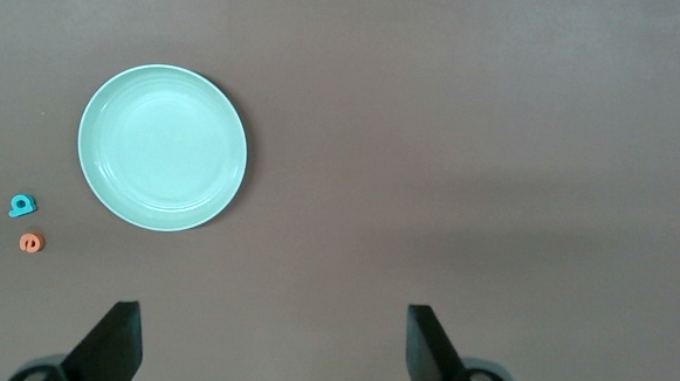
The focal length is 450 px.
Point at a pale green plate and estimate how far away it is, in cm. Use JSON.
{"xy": [160, 143], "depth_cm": 54.8}
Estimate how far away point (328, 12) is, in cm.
52.5
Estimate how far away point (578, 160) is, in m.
0.551
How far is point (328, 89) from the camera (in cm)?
54.1
